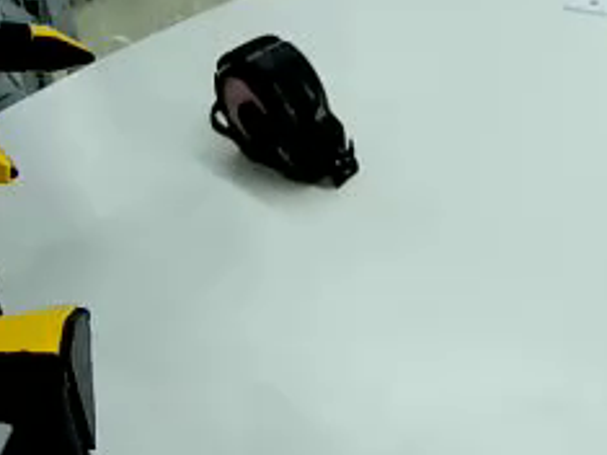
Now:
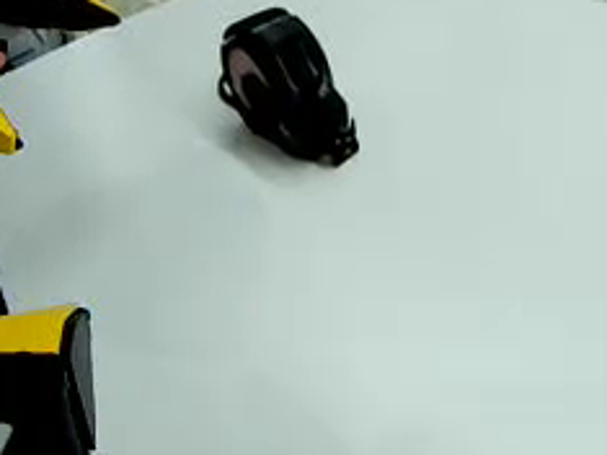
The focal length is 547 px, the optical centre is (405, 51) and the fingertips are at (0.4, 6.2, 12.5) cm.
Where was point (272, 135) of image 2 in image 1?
[270, 160]
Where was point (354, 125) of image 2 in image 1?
[352, 146]
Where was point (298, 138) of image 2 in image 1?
[297, 161]
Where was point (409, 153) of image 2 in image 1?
[405, 170]
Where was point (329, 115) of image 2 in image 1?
[327, 137]
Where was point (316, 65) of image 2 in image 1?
[312, 90]
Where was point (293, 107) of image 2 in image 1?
[291, 131]
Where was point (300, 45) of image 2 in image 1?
[296, 70]
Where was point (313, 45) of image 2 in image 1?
[308, 70]
